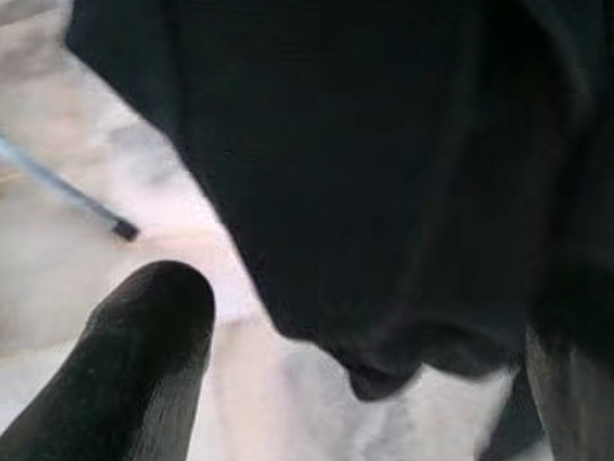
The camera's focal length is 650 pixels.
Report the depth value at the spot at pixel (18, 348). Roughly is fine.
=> 0.88 m.
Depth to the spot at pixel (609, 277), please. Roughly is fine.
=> 0.09 m.
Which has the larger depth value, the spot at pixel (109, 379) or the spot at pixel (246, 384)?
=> The spot at pixel (246, 384).
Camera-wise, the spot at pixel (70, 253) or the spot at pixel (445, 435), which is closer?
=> The spot at pixel (445, 435).
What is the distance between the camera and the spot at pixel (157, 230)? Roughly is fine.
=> 0.89 m.
